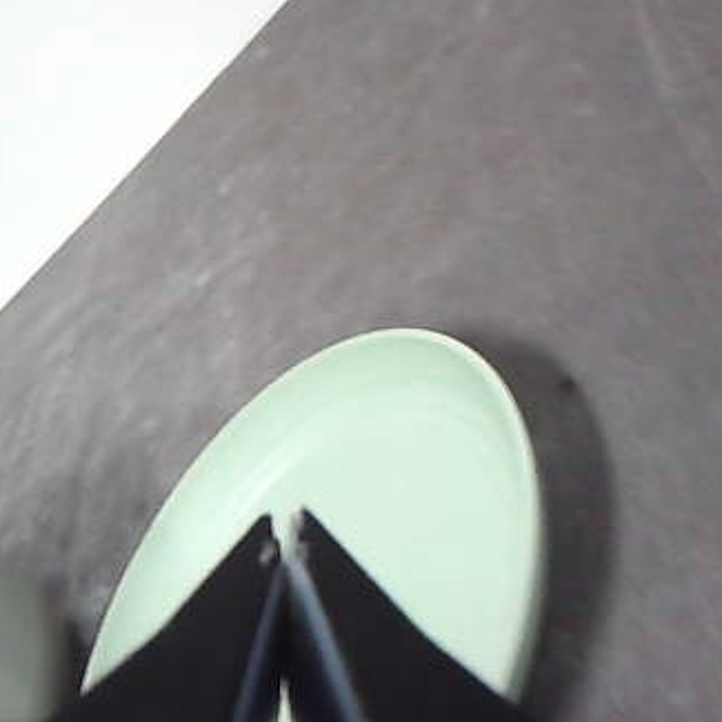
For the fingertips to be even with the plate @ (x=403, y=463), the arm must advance 7.0 in.
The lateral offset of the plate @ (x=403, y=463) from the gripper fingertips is 1.5 in right.
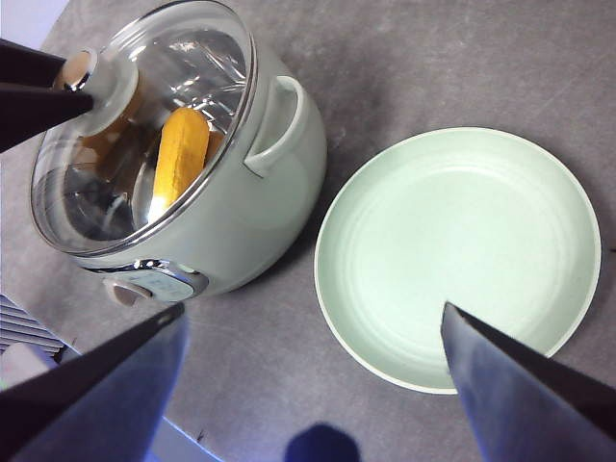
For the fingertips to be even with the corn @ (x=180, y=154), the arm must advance 11.2 in.
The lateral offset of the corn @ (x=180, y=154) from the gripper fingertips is 4.9 in left.
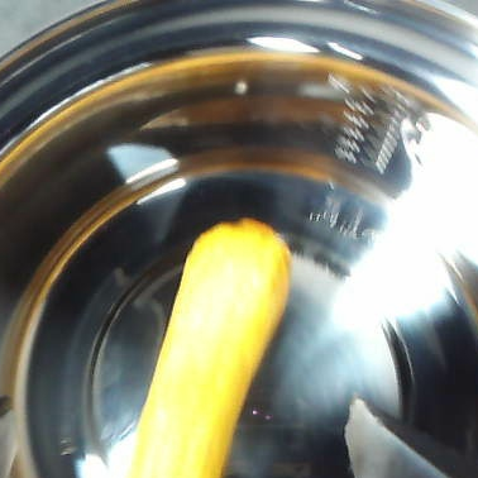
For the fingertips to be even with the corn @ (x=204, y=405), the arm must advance 2.0 in.
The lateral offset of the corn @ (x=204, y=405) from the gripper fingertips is 0.3 in right.
